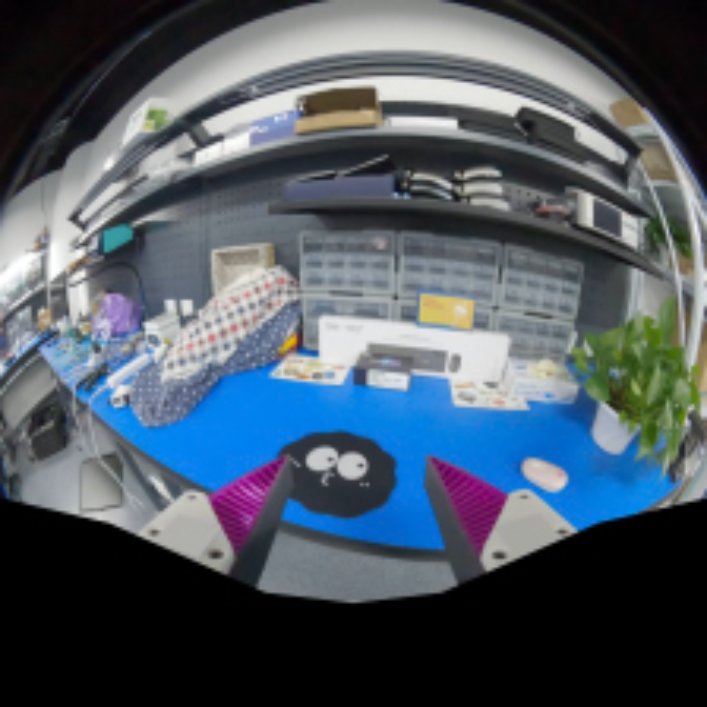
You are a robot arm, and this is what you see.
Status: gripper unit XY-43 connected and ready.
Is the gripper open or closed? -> The gripper is open.
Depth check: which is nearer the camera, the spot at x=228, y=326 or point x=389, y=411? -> point x=389, y=411
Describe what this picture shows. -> A gripper with purple-ribbed fingers is held over a blue desk with a black mat with a cartoon face, patterned cloth, boxes, clear storage drawers and a plant, with shelves above.
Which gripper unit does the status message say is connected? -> XY-43
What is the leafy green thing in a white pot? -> It is a potted plant.
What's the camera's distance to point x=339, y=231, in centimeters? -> 72.5
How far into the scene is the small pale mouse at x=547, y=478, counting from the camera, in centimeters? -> 35.3
